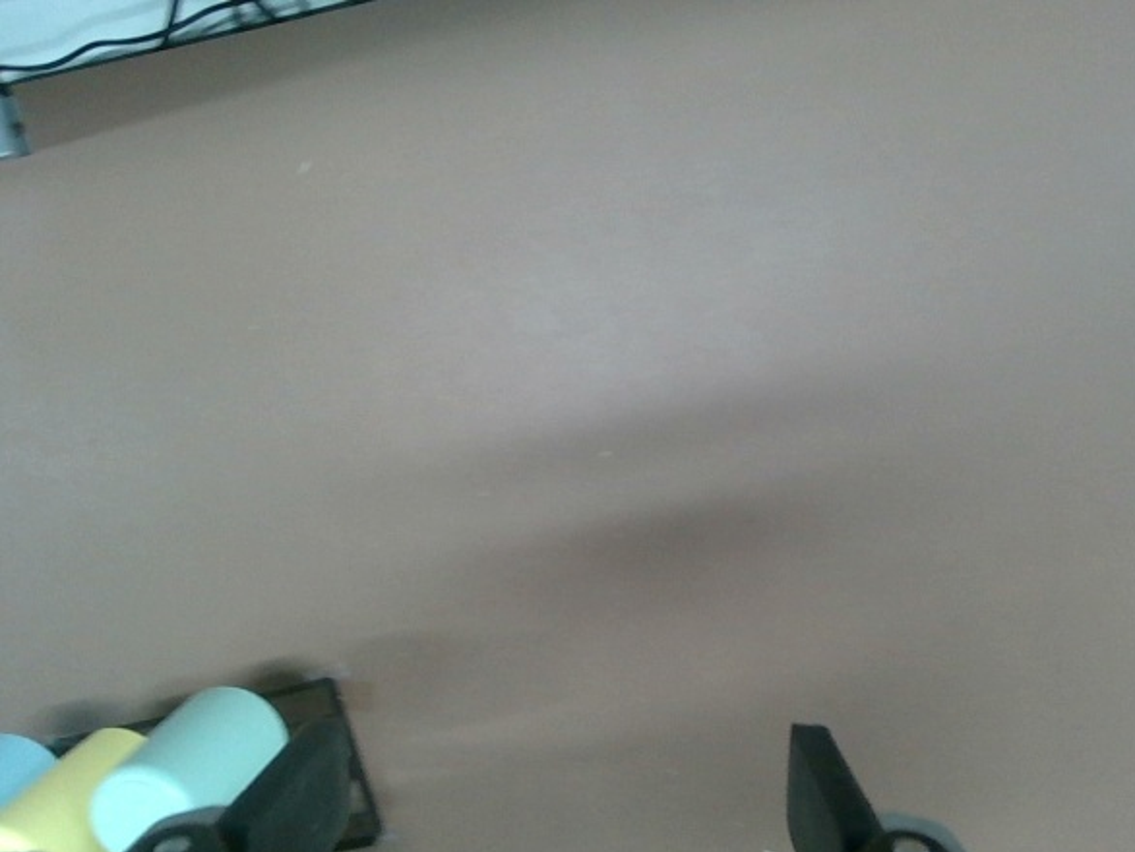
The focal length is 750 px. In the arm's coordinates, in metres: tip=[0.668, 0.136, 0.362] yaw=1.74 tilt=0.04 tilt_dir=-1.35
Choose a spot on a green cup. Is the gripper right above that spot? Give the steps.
Green cup: pixel (194, 765)
Where the gripper would land: (623, 492)
Offset right in the image ≈ -0.234 m
Offset up in the image ≈ -0.128 m
Image right, in the arm's axes = (cos(yaw), sin(yaw)) = (cos(1.74), sin(1.74)) = (-0.168, 0.986)
Image up, in the arm's axes = (-sin(yaw), cos(yaw)) = (-0.986, -0.168)
Move = offset right * image right + offset up * image up = -0.234 * (-0.168, 0.986) + (-0.128) * (-0.986, -0.168) = (0.166, -0.209) m
New position = tip + move = (0.668, 0.136) + (0.166, -0.209) = (0.834, -0.073) m
Distance to move = sqrt(0.166^2 + (-0.209)^2) = 0.267 m
Lined up (within 0.02 m)? 0.267 >= 0.02, so no
